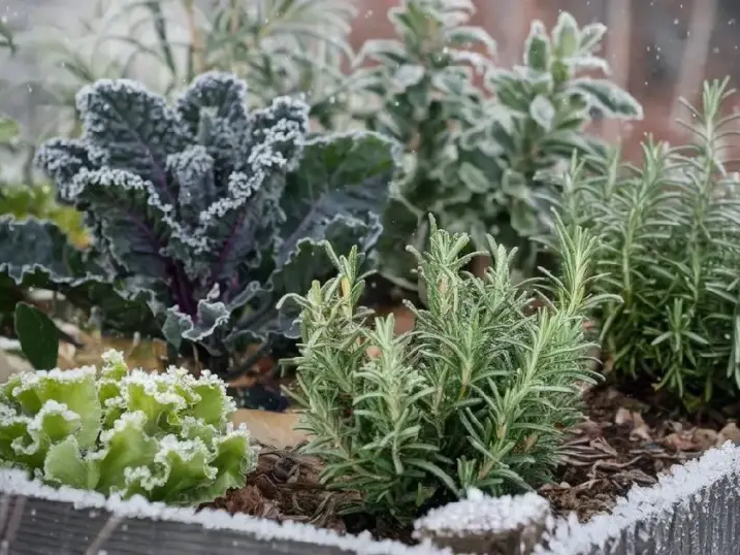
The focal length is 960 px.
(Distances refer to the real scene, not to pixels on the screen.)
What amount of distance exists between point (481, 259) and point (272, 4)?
1.75 feet

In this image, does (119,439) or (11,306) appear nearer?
(119,439)

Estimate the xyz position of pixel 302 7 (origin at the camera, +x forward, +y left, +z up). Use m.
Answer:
(1.45, 0.10, 0.40)

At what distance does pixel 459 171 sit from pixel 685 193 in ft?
1.04

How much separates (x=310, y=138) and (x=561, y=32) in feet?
1.25

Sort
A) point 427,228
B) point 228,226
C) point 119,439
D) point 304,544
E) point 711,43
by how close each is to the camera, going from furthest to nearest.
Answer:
point 711,43
point 427,228
point 228,226
point 119,439
point 304,544

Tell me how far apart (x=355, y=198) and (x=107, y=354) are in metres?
0.38

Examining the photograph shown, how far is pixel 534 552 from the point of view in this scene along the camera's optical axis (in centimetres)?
57

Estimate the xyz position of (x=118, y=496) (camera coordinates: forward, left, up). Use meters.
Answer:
(0.63, 0.16, -0.14)

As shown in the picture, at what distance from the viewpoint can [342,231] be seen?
102 centimetres

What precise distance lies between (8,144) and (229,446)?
780mm

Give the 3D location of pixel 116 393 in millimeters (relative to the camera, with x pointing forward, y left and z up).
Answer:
(772, 200, -92)

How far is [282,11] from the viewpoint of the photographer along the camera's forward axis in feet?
4.74

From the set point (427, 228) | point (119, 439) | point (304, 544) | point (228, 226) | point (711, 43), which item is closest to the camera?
point (304, 544)

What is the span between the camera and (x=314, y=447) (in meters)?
0.72

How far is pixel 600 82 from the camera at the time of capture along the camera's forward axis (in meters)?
1.26

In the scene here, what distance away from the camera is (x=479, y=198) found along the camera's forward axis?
1.28 metres

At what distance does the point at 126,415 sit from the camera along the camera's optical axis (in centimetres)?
69

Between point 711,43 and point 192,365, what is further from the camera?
point 711,43

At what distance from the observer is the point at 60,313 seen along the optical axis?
3.99ft

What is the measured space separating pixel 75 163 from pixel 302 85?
0.50 m

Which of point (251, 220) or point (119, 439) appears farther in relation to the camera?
point (251, 220)

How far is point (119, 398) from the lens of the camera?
75cm
